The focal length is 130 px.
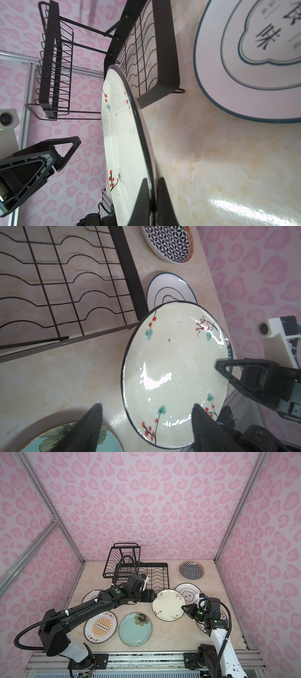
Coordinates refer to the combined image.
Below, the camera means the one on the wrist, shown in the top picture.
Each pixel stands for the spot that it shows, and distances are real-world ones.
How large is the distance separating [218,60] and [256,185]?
0.543 feet

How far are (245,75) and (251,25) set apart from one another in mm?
59

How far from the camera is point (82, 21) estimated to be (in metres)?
0.555

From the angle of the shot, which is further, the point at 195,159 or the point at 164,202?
the point at 195,159

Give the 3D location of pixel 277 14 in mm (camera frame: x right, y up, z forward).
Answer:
(142, 103, 140)

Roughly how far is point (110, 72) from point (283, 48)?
189mm

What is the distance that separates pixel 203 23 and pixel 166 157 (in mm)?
252

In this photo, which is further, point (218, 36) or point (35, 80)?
point (35, 80)

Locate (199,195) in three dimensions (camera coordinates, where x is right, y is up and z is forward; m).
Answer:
(0.087, -0.135, 0.219)

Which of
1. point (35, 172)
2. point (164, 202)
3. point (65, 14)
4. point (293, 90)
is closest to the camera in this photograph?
point (164, 202)

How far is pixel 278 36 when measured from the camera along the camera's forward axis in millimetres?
139

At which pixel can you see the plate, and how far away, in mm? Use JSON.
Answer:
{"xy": [121, 136], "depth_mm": 182}

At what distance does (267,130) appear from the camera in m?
0.147

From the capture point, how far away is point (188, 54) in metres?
0.254

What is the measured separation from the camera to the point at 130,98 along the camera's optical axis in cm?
9.3

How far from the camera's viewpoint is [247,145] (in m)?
0.164

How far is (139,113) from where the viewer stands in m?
0.086

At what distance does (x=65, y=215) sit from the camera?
0.692m
